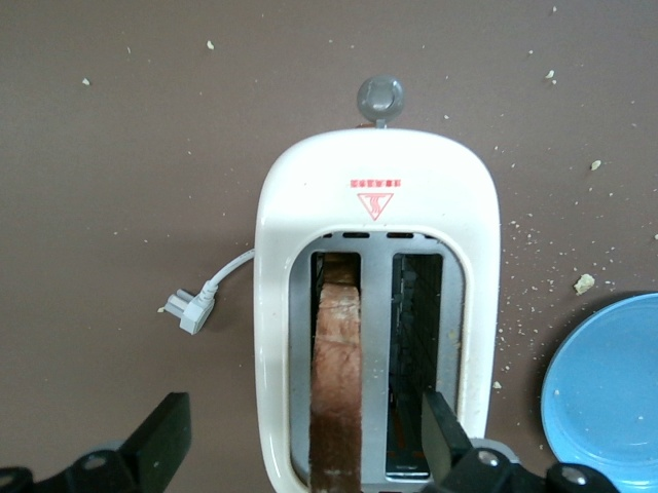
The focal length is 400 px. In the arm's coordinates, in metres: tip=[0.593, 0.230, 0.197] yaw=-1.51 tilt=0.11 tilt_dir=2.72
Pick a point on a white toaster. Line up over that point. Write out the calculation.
White toaster: at (376, 225)
Where the gripper would land: (307, 401)
Offset right in the picture: about 0.031 m
Offset up in the picture: about 0.067 m
Picture right, in the arm's axes = (cos(yaw), sin(yaw)) = (cos(-1.51), sin(-1.51)) = (0.061, -0.998)
Picture up, in the arm's axes = (-sin(yaw), cos(yaw)) = (0.998, 0.061)
Move = offset right * picture right + offset up * picture up = 0.031 * (0.061, -0.998) + 0.067 * (0.998, 0.061) = (0.069, -0.027) m
New position = tip + move = (0.593, 0.230) + (0.069, -0.027) = (0.662, 0.203) m
Length of the move = sqrt(0.069^2 + (-0.027)^2) = 0.074 m
Lined up before the move (within 0.02 m)? 0.074 >= 0.02, so no
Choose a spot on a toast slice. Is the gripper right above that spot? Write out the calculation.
Toast slice: at (337, 380)
Where the gripper would land: (307, 401)
Offset right in the picture: about 0.013 m
Offset up in the picture: about 0.019 m
Picture right, in the arm's axes = (cos(yaw), sin(yaw)) = (cos(-1.51), sin(-1.51)) = (0.061, -0.998)
Picture up, in the arm's axes = (-sin(yaw), cos(yaw)) = (0.998, 0.061)
Move = offset right * picture right + offset up * picture up = 0.013 * (0.061, -0.998) + 0.019 * (0.998, 0.061) = (0.020, -0.012) m
New position = tip + move = (0.593, 0.230) + (0.020, -0.012) = (0.613, 0.218) m
Length of the move = sqrt(0.020^2 + (-0.012)^2) = 0.023 m
Lined up (within 0.02 m)? 0.023 >= 0.02, so no
